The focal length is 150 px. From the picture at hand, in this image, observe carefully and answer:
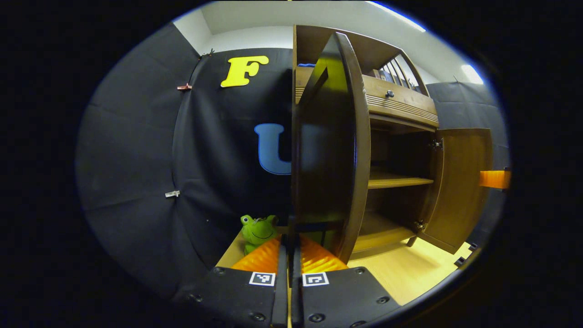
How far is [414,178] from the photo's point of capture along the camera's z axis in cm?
40.0

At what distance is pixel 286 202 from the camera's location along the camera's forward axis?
0.84 m

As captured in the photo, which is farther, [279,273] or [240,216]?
[240,216]

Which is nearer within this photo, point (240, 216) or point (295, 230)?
point (295, 230)

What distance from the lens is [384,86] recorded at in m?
0.33

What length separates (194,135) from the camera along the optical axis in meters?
0.71

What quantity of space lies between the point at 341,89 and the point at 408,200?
749 millimetres

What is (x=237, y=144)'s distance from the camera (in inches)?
30.25

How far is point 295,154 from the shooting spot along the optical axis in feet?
1.19

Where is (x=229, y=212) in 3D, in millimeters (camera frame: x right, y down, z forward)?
(-382, 332, 818)

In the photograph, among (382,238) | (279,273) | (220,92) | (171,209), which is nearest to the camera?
(279,273)

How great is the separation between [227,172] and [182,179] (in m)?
0.29

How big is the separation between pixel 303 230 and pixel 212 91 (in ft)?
3.15

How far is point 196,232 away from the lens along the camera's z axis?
74.3 centimetres

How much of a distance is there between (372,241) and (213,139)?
0.98m

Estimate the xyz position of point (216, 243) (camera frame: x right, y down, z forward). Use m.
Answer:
(-0.536, 0.626, 0.814)

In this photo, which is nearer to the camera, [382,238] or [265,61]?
[382,238]

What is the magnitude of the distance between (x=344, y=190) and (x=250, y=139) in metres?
0.75

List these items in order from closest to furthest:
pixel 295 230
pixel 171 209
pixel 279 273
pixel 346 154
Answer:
pixel 279 273
pixel 346 154
pixel 295 230
pixel 171 209

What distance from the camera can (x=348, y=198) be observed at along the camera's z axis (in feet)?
0.29

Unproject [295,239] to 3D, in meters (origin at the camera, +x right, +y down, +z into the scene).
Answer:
(0.005, 0.073, 0.113)

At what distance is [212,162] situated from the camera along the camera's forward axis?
0.76 metres

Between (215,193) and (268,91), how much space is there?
75.5 cm
